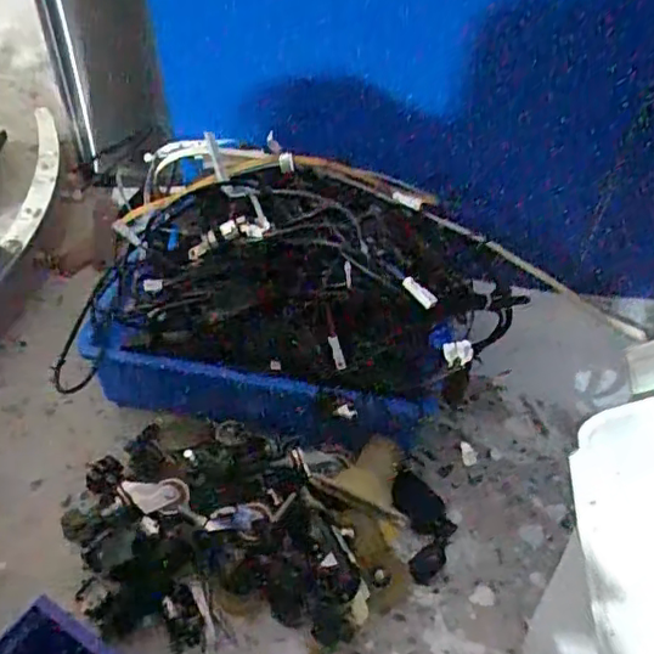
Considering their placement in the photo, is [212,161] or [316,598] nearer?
[316,598]

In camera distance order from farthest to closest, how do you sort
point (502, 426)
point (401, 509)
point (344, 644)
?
point (502, 426) → point (401, 509) → point (344, 644)

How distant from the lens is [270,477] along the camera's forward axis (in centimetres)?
54.0

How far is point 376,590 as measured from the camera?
51.0 centimetres

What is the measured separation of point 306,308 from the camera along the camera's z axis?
526mm

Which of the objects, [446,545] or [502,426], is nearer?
[446,545]

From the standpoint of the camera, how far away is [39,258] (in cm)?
69.1

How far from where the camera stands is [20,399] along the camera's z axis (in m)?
0.60

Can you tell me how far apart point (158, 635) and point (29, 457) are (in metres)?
0.19

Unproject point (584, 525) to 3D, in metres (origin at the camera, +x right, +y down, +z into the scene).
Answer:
(0.083, 0.065, 0.227)

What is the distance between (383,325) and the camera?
1.725ft

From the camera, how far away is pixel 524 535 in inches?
21.93

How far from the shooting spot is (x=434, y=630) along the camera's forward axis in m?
0.50

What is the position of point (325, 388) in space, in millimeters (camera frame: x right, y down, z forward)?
(-1, 47, 541)

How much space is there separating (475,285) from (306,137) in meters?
0.29

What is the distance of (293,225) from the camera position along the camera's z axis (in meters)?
0.52

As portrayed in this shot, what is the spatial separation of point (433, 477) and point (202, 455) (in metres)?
0.18

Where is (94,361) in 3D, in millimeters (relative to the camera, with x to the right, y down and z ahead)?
(-183, 27, 550)

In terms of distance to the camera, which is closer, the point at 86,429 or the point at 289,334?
the point at 289,334

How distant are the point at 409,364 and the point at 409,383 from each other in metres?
0.02

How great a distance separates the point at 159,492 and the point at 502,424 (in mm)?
298

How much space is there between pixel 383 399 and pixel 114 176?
0.43 meters

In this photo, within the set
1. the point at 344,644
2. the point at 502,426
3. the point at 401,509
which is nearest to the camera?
the point at 344,644
